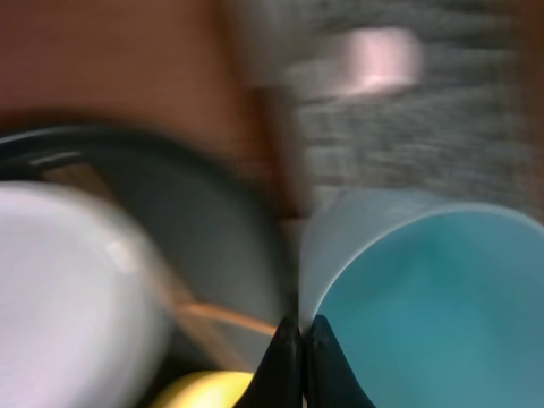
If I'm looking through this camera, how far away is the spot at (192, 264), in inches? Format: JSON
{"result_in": 13.4}
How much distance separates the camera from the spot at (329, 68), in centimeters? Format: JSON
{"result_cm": 42.1}
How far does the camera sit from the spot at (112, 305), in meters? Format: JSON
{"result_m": 0.300}
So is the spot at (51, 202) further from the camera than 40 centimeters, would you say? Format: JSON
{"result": false}
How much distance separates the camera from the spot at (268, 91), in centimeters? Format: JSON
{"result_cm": 40.2}
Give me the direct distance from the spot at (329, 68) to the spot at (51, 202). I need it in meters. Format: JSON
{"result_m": 0.307}
